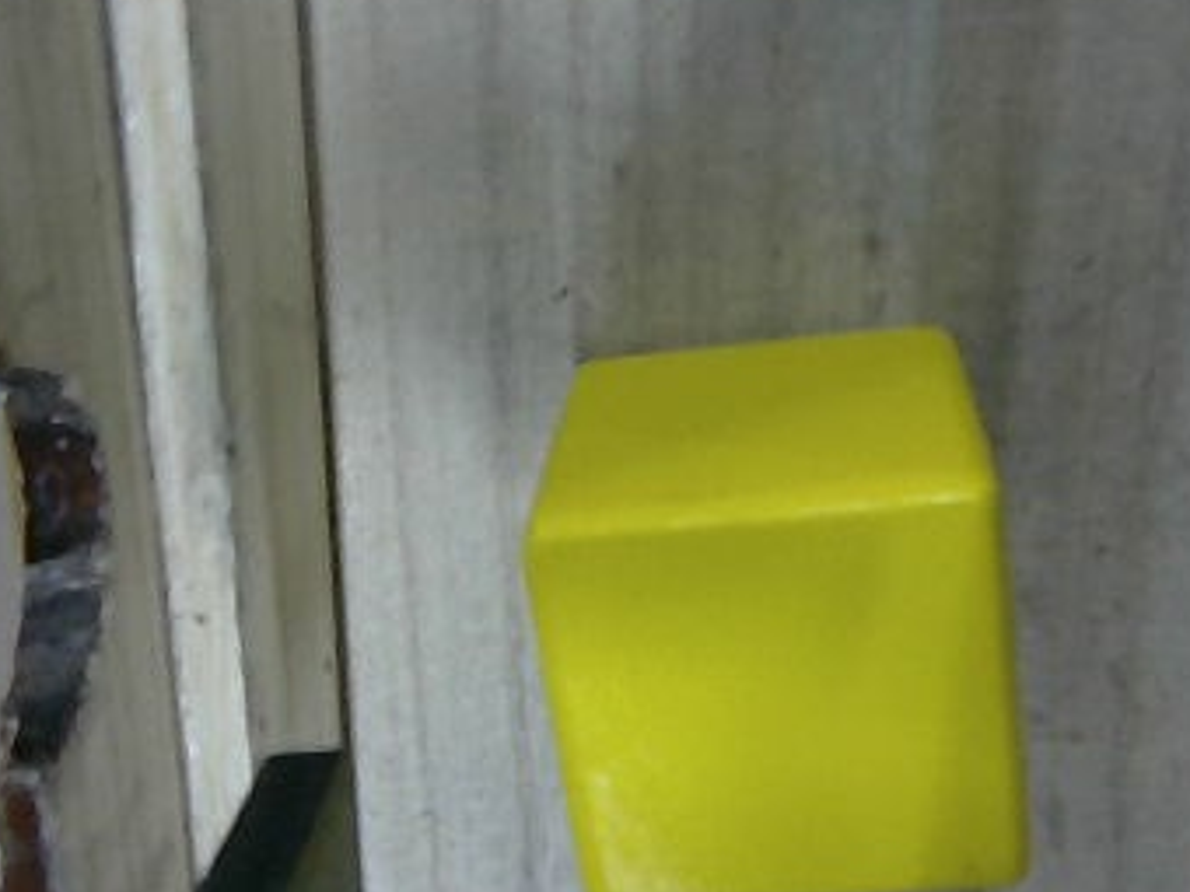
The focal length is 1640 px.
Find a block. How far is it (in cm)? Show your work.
Pixel: (782, 617)
Edges: (538, 647), (1009, 602)
Size in pixels = √((1009 - 538)² + (647 - 602)²) = 473 px
Physical size ≈ 4.9 cm
Depth = focal length × physical size / size in pixels = 1640 × 4.9 / 473 = 17.0 cm
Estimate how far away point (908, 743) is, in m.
0.17
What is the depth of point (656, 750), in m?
0.17
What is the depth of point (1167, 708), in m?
0.23
